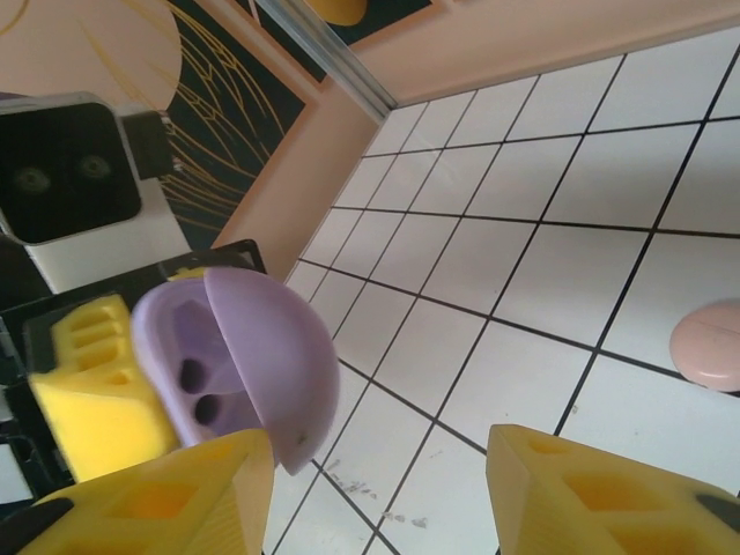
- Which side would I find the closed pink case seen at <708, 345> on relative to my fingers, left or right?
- Right
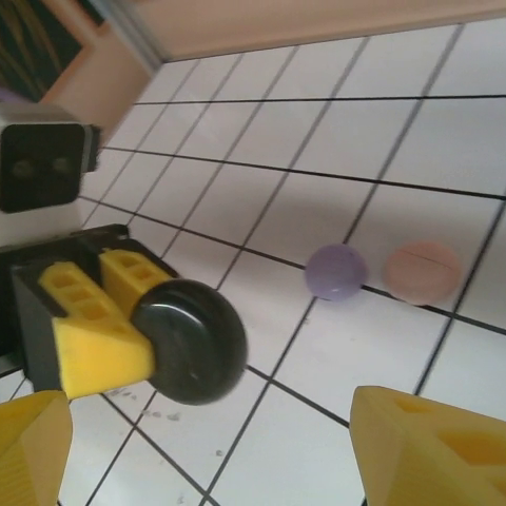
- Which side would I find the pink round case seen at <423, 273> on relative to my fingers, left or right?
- Right
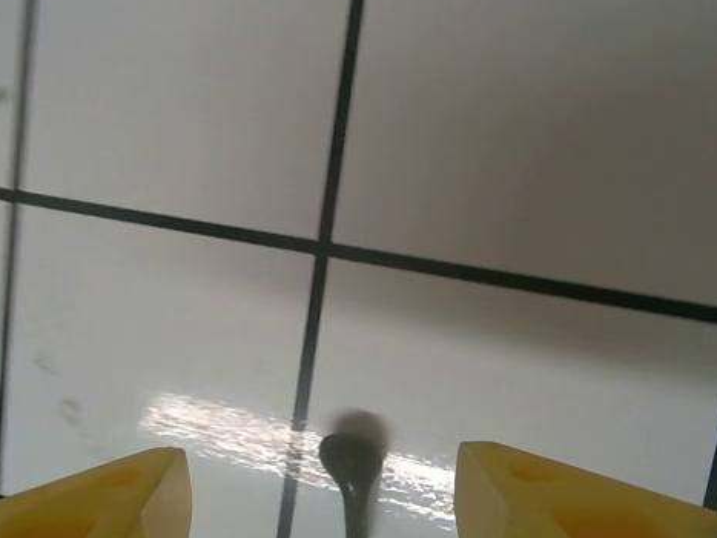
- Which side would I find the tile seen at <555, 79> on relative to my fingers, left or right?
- Right
